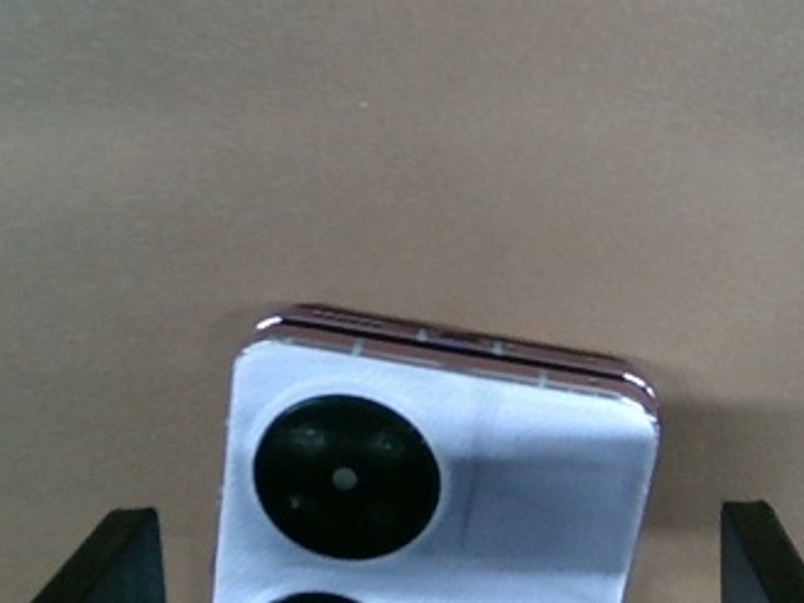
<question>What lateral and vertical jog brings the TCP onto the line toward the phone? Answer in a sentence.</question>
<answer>Move the gripper 0.000 metres to the left and 0.010 metres up.</answer>
